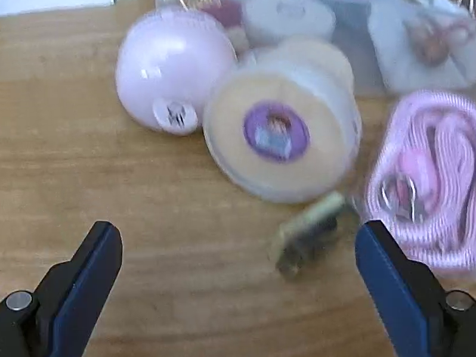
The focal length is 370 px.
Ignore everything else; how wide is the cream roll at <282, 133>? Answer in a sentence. In reality, the cream roll at <282, 133> is 66 millimeters wide.
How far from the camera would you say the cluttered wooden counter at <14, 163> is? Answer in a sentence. From the viewpoint of this photo, the cluttered wooden counter at <14, 163> is 169 millimeters away.
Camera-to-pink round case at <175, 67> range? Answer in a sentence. The pink round case at <175, 67> is at a depth of 161 millimeters.
